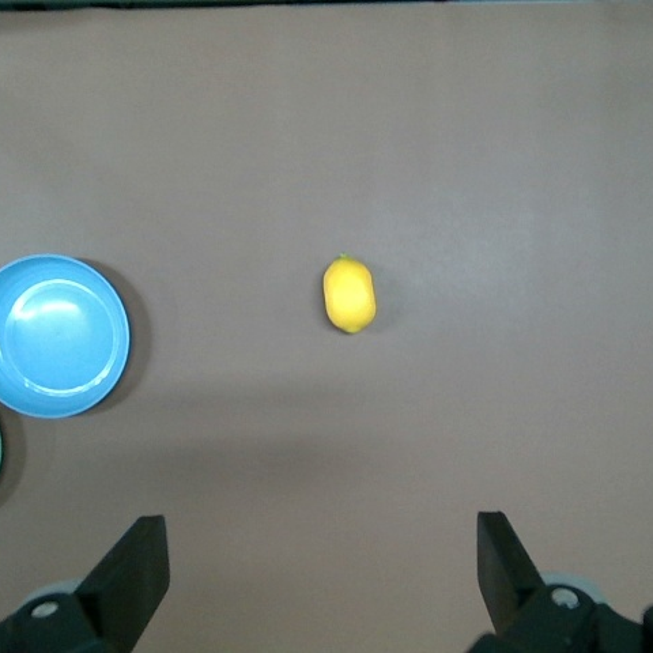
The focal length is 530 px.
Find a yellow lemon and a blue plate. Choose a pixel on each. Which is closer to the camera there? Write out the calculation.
Yellow lemon: at (348, 293), depth ≈ 58.5 cm
Blue plate: at (48, 336), depth ≈ 65.2 cm
Compare the depths: 58.5 < 65.2
Closer to the camera: yellow lemon
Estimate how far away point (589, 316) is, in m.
0.644
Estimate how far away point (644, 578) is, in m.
0.653
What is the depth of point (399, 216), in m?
0.645
